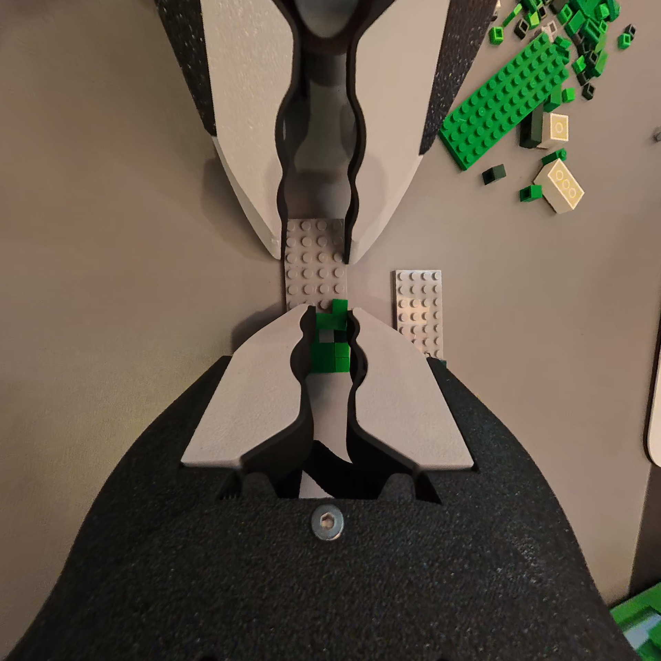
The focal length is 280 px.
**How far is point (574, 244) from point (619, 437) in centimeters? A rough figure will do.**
Between point (574, 244) and point (619, 437), the distance is 17 cm.

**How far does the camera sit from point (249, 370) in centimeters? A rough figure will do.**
The depth of point (249, 370) is 9 cm.

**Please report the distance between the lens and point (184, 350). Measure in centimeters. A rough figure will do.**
The z-distance from the camera to point (184, 350) is 14 cm.

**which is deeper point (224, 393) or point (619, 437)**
Comparing point (619, 437) and point (224, 393), the more distant object is point (619, 437).

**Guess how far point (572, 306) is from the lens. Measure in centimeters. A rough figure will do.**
From the viewpoint of this photo, point (572, 306) is 21 cm away.

